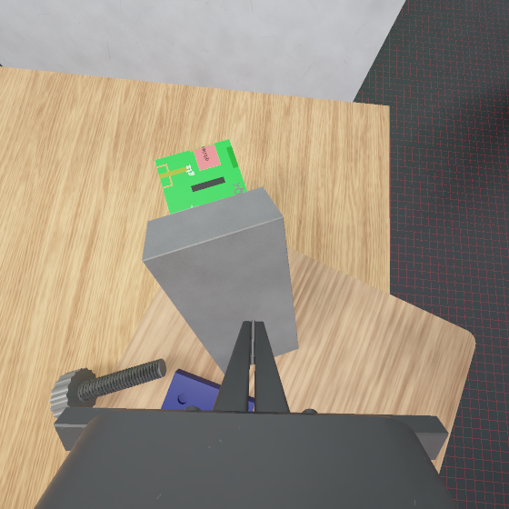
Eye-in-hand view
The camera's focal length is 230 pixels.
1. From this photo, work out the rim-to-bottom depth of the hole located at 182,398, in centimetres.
0.3 cm.
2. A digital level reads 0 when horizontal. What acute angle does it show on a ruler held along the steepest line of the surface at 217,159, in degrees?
0 deg.
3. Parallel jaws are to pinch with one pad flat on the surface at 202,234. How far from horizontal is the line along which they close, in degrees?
52 deg.
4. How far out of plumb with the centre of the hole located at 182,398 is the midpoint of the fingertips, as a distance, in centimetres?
9.8 cm.
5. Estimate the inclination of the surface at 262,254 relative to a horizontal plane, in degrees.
52 deg.
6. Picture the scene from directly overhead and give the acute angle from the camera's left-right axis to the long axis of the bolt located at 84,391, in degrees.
16 deg.
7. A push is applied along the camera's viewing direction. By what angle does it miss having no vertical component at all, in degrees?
80 deg.
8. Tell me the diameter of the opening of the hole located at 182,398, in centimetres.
0.9 cm.
